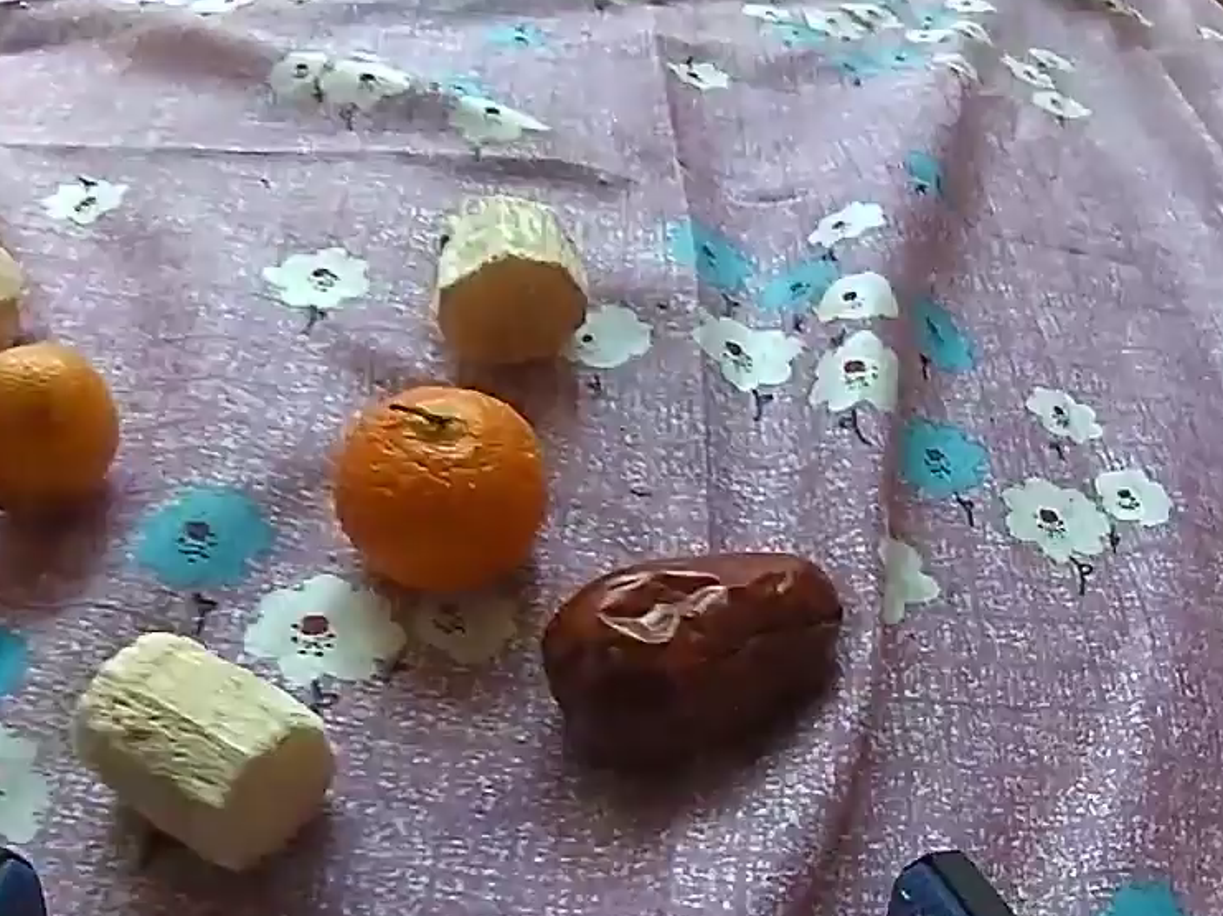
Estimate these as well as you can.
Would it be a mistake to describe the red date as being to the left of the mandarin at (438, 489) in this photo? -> yes
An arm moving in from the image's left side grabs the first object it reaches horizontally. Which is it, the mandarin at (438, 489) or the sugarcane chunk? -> the sugarcane chunk
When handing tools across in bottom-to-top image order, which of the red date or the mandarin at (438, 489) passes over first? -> the red date
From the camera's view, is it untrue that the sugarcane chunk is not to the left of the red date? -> yes
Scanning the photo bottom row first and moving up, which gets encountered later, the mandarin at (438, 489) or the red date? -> the mandarin
